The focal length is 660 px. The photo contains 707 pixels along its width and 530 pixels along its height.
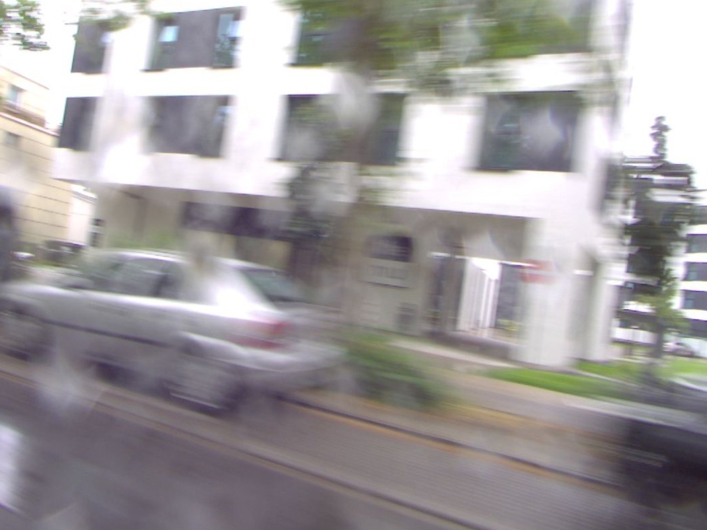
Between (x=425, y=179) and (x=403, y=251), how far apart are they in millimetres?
3663

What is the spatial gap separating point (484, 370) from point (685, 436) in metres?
9.86

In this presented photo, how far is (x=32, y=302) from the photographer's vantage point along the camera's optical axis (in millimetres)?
7143

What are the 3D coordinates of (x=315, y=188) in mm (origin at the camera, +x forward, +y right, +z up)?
(17254, -1001, 1916)

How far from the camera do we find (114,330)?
6605 millimetres

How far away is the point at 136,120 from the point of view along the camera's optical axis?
2428 centimetres

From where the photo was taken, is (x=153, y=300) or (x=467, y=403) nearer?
(x=153, y=300)

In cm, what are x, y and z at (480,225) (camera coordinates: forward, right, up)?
(2148, 395, 119)

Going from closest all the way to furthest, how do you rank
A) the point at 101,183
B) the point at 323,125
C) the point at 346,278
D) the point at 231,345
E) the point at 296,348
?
the point at 231,345 < the point at 296,348 < the point at 346,278 < the point at 323,125 < the point at 101,183

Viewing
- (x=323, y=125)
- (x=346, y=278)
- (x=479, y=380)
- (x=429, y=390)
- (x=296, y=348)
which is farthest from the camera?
(x=323, y=125)

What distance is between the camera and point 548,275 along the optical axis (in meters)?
16.5

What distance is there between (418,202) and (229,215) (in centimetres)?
934

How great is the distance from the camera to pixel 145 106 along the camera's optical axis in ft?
80.8

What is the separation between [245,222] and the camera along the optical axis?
25371 mm

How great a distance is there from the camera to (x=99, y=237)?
2835 centimetres

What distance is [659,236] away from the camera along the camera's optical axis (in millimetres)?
13700

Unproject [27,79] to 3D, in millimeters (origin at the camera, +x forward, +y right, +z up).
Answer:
(36048, -18663, 10231)

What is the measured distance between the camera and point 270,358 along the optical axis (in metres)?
6.09

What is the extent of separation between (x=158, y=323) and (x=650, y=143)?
36.9 feet

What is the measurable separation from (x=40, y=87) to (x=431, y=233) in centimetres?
2724

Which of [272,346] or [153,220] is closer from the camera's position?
[272,346]

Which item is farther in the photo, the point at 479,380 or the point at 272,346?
the point at 479,380

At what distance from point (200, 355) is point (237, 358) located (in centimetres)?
42
